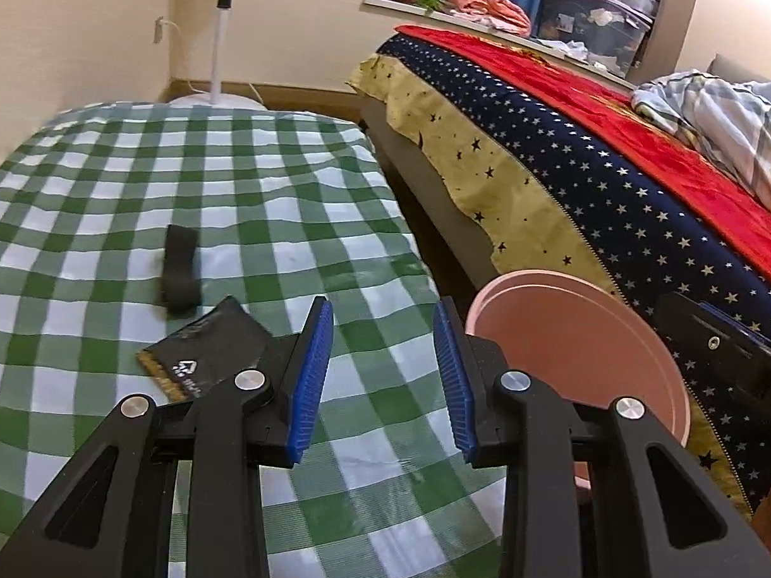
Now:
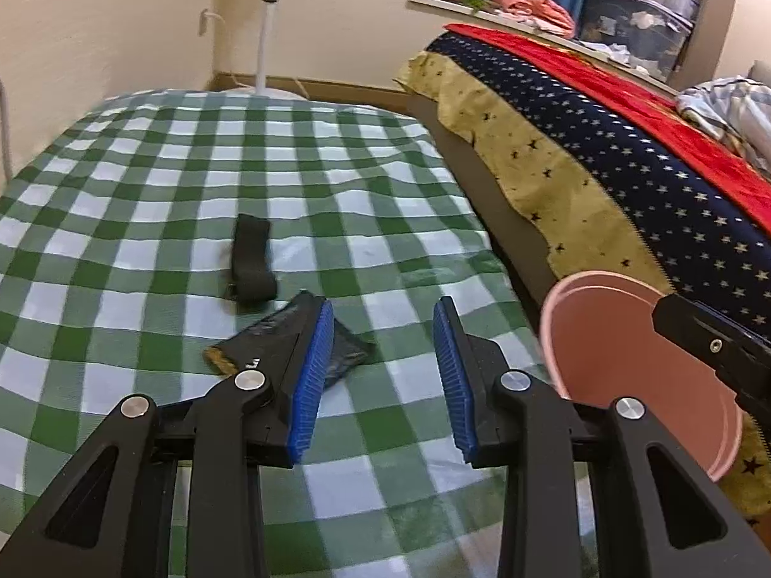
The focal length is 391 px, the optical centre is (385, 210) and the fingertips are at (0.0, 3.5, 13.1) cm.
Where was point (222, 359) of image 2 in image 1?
[151, 361]
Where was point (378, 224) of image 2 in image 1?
[305, 230]
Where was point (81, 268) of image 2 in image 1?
[30, 280]
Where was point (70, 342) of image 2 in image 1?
[21, 348]
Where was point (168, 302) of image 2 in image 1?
[106, 310]
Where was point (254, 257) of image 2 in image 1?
[181, 265]
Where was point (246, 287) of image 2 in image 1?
[174, 294]
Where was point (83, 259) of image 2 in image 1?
[33, 271]
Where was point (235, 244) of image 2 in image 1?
[166, 254]
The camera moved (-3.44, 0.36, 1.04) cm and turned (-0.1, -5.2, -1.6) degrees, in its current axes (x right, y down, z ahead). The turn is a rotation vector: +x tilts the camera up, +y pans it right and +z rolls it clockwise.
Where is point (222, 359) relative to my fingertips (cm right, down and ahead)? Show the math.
Match in image 1: (151, 361)
Lens distortion: too large to triangulate
Depth ≈ 19.7 cm
Right of the camera ≈ -9.3 cm
Down from the camera ≈ 8.5 cm
Offset = (right, down, depth) − fingertips = (-9.3, 8.5, 19.7) − (0.0, 3.5, 13.1) = (-9.3, 5.0, 6.6) cm
Between the fingers? no
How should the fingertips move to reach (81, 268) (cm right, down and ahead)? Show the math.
Match in image 1: (30, 280)
Lens distortion: too large to triangulate
Depth ≈ 21.1 cm
Right of the camera ≈ -21.5 cm
Down from the camera ≈ 4.1 cm
Offset = (right, down, depth) − fingertips = (-21.5, 4.1, 21.1) − (0.0, 3.5, 13.1) = (-21.5, 0.6, 8.0) cm
Between the fingers? no
